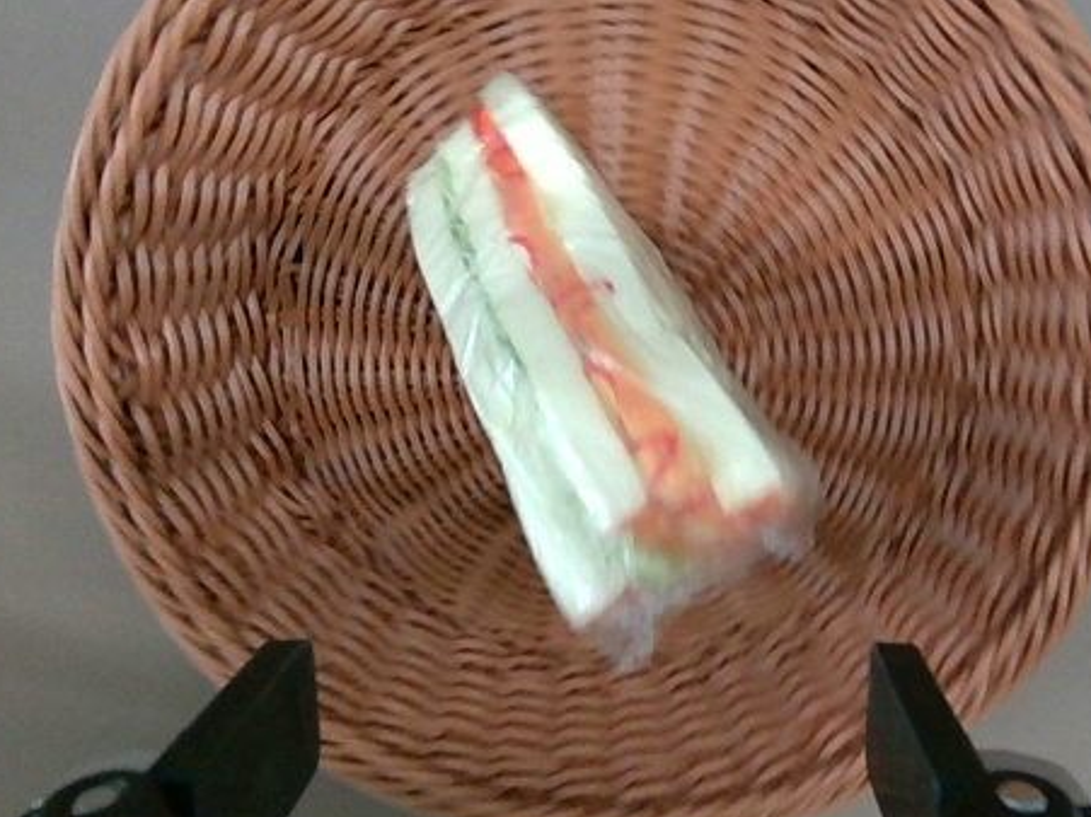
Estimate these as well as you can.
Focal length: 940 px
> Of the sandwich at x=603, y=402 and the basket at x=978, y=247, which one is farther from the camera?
the basket
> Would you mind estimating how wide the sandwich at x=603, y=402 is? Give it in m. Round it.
0.05m
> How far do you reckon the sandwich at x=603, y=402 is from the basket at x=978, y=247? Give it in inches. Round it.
6in
